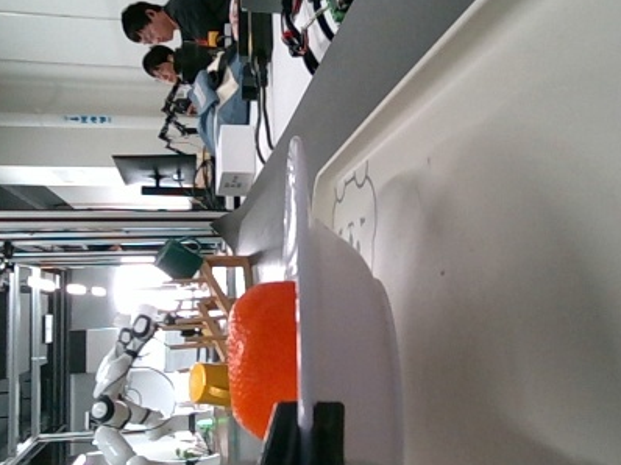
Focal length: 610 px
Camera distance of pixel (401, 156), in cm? About 28.5cm
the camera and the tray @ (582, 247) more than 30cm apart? No
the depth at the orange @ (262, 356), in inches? About 8.5in
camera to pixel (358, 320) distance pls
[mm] About 182mm
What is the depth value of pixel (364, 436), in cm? About 16.5cm
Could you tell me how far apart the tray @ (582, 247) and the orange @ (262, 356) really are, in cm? About 11.5cm
